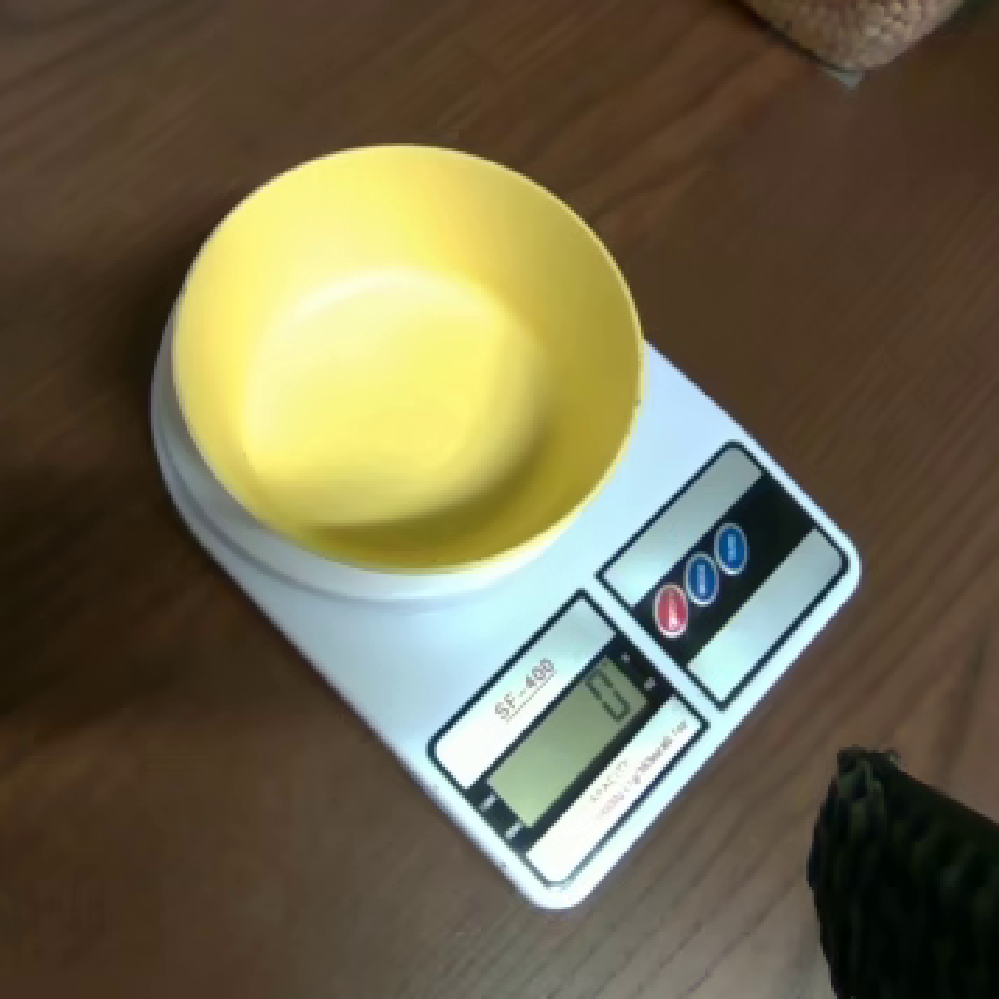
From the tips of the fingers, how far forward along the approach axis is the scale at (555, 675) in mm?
148 millimetres.

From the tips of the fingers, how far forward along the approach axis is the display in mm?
143 millimetres.

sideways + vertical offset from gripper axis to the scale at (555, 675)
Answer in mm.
Right 46 millimetres; down 93 millimetres.

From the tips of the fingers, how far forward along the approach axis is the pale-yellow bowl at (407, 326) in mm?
207 millimetres.

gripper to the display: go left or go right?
Right.

